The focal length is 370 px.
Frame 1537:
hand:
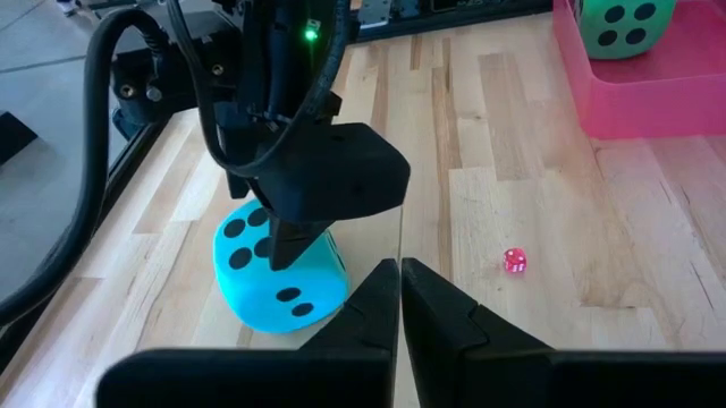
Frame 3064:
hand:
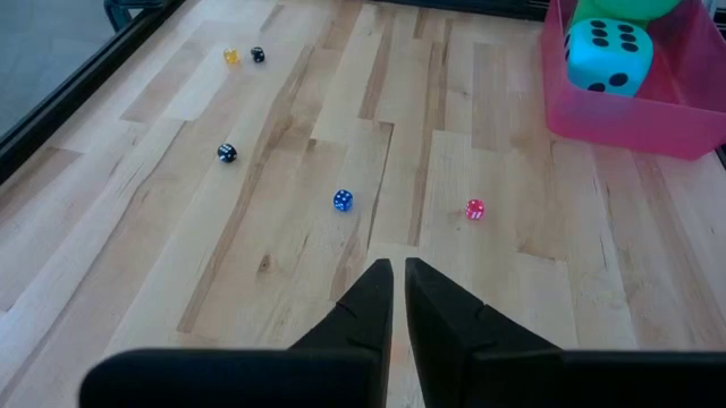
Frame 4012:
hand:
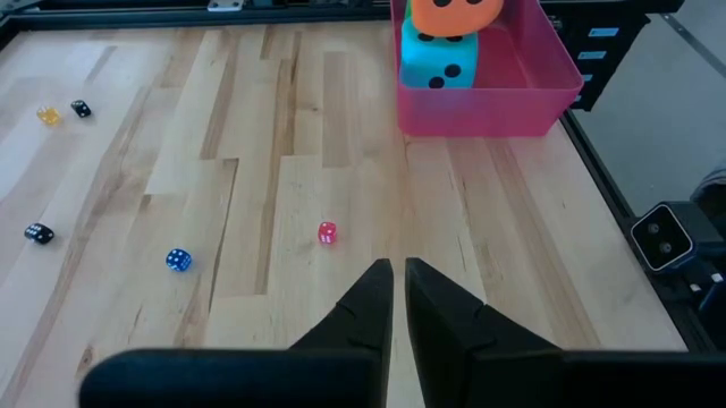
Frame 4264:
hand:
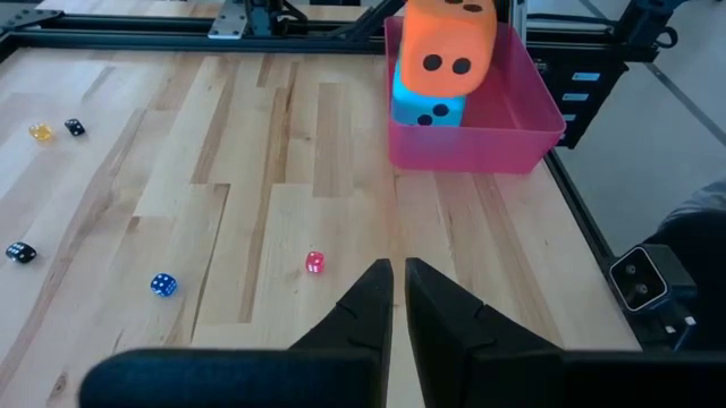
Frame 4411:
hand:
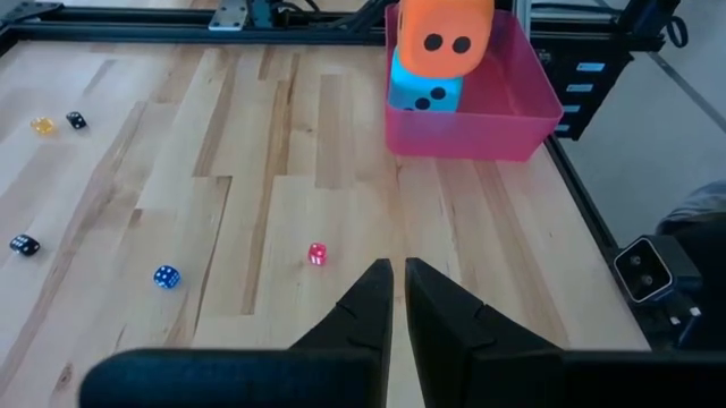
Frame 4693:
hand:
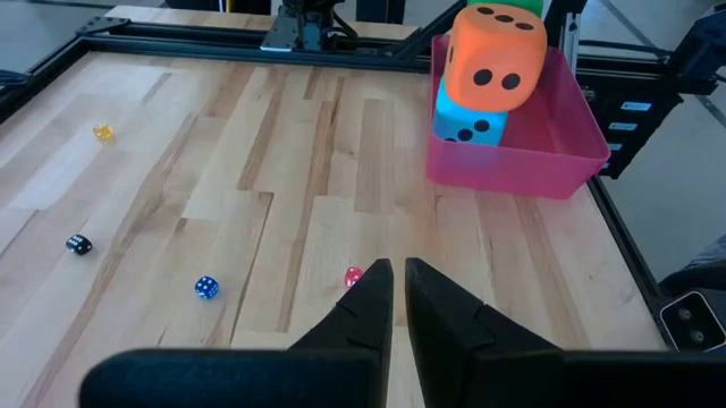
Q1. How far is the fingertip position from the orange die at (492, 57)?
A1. Approx. 11.4 inches.

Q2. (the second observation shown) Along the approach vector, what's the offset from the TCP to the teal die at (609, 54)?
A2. Approx. 12.2 inches.

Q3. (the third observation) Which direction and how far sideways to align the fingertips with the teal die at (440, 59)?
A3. 2.6 inches to the right.

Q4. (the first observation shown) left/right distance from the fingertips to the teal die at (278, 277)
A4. 2.7 inches to the left.

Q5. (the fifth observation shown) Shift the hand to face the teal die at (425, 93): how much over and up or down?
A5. 2.1 inches to the right and 1.4 inches up.

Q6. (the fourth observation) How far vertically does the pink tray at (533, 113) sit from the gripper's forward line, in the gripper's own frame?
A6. 0.4 inches up.

